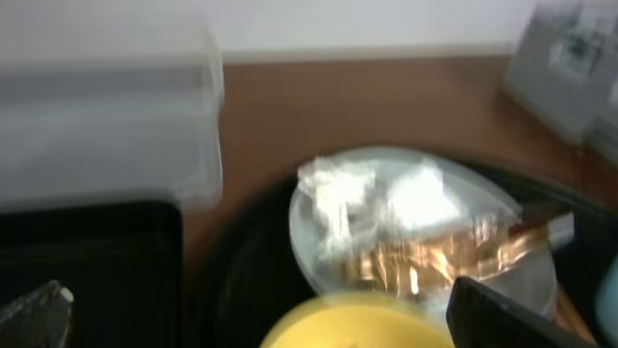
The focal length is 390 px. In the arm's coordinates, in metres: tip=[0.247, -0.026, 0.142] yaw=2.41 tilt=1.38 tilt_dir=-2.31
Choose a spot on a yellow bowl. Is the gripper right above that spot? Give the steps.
Yellow bowl: pixel (359, 336)
Going straight down, the gripper lands: below the image
Error right in the image ~ 0.057 m
Error up in the image ~ 0.059 m
Image right, in the arm's axes = (cos(yaw), sin(yaw)) = (cos(2.41), sin(2.41)) = (-0.744, 0.668)
Image up, in the arm's axes = (-sin(yaw), cos(yaw)) = (-0.668, -0.744)
Move = error right * image right + error up * image up = 0.057 * (-0.744, 0.668) + 0.059 * (-0.668, -0.744) = (-0.082, -0.006) m
Target = tip + move = (0.247, -0.026) + (-0.082, -0.006) = (0.165, -0.032) m
Length of the move = sqrt((-0.082)**2 + (-0.006)**2) = 0.082 m
Lined up (within 0.02 m)? 0.082 >= 0.02, so no
